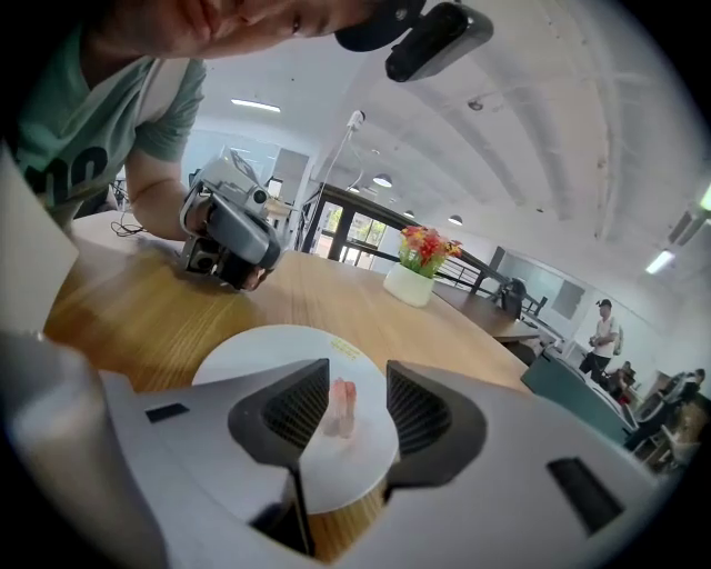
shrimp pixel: [341, 409]
